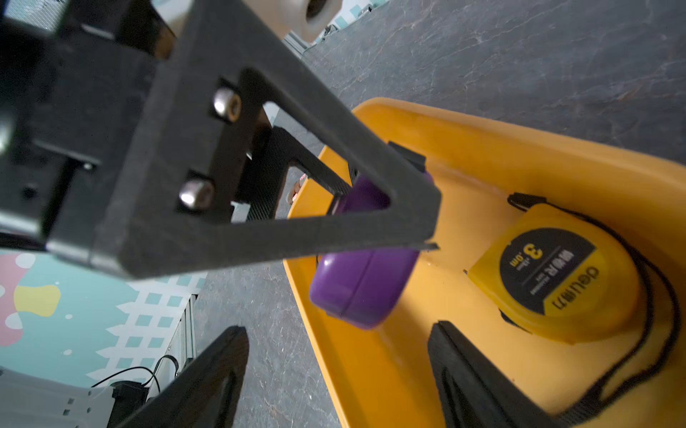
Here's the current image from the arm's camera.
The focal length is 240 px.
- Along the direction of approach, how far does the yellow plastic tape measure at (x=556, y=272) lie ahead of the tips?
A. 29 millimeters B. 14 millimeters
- A.
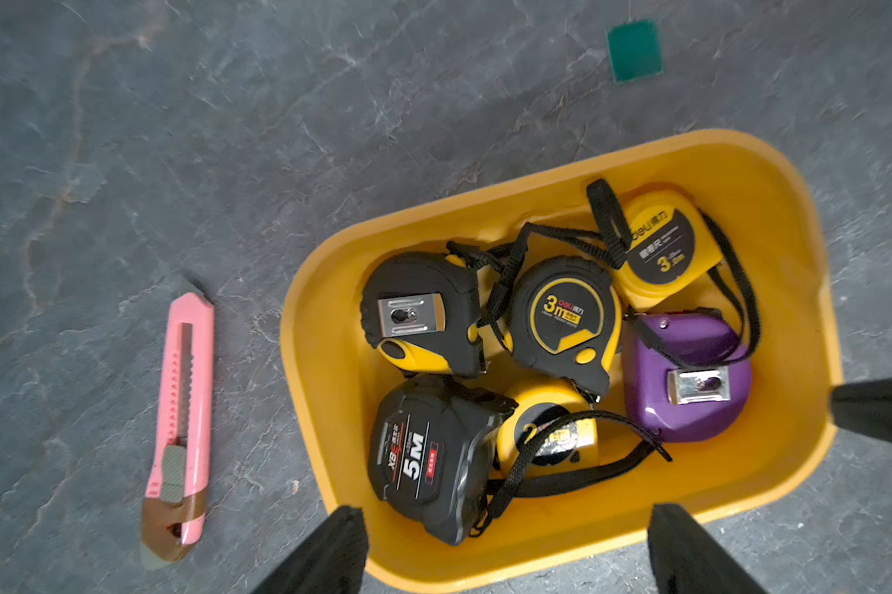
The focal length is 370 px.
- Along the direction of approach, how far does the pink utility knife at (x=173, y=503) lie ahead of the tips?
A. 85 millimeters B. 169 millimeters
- A.
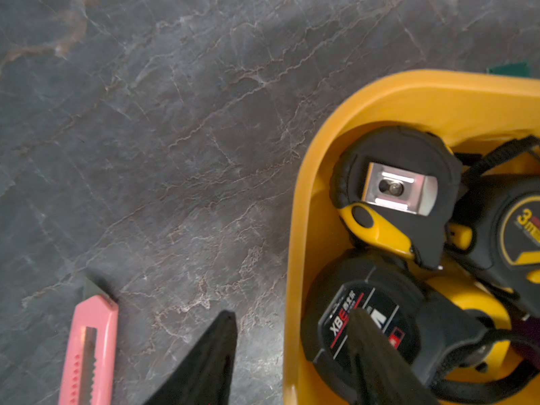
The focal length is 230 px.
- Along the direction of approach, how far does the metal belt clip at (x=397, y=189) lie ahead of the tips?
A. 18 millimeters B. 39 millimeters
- B.
